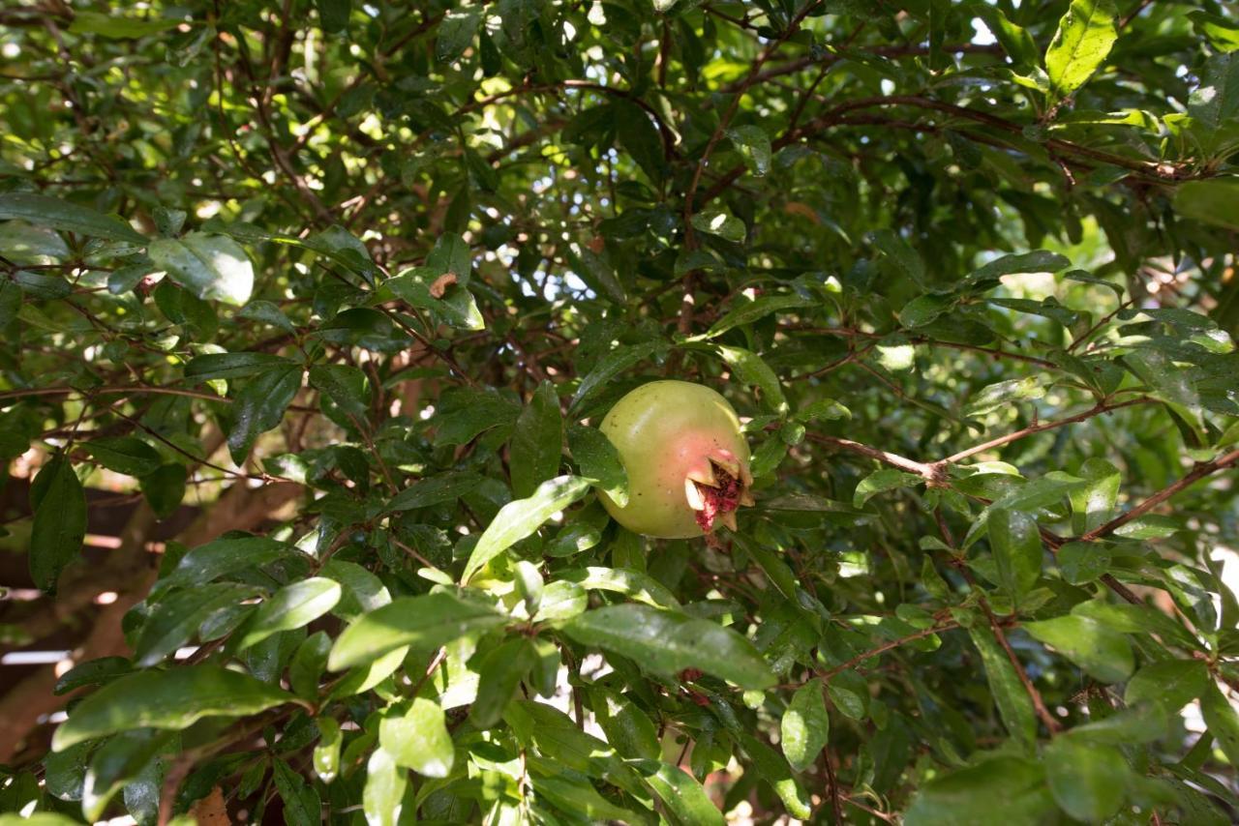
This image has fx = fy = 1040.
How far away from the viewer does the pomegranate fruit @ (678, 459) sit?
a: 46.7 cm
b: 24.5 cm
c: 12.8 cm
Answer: a
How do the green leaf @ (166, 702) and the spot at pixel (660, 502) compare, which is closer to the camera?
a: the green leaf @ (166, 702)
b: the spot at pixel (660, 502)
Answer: a
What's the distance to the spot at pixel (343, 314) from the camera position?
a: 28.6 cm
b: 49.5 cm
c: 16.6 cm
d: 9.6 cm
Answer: b
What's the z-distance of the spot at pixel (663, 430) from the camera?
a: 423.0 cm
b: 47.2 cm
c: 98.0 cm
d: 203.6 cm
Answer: b
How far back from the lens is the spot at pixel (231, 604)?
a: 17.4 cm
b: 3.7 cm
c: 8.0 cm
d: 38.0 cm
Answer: d
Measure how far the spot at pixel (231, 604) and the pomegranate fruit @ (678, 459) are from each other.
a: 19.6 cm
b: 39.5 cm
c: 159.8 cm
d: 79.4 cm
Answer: a
